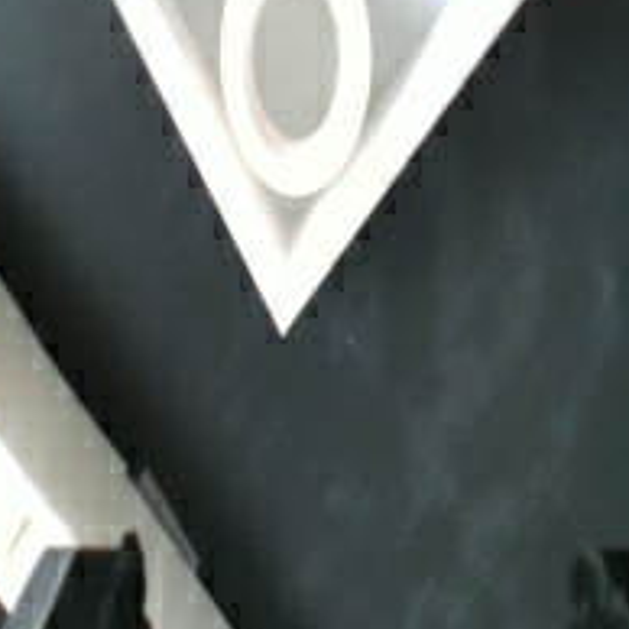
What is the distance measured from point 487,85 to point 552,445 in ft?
0.22

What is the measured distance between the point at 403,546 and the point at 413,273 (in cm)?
5.0

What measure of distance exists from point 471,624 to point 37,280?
0.15 metres

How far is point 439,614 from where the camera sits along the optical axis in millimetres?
167

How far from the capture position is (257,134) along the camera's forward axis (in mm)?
111

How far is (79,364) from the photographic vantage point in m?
0.15

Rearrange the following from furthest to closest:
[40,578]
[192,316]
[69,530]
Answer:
[192,316]
[69,530]
[40,578]

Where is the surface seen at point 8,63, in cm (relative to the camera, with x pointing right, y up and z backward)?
(-8.0, 3.7, -13.6)

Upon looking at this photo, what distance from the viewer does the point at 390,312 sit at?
0.493ft

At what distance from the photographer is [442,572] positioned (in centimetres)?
16.5

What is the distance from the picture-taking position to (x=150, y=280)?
146 mm

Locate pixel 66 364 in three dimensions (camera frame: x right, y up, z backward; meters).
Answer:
(-0.072, -0.008, -0.150)

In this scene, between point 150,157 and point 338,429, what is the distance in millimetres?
70

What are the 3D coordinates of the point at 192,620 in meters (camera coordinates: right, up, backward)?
(-0.034, -0.049, -0.146)

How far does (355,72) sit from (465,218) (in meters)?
0.05

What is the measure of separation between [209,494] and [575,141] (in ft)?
0.40

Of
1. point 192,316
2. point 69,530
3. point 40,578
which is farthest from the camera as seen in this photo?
point 192,316

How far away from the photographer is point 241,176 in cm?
11.1

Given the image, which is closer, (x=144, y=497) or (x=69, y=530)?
(x=69, y=530)

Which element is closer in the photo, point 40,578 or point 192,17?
point 40,578

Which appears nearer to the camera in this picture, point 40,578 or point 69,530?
point 40,578

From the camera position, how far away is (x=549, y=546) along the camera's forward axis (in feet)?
0.54

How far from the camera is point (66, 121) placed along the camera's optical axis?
139mm
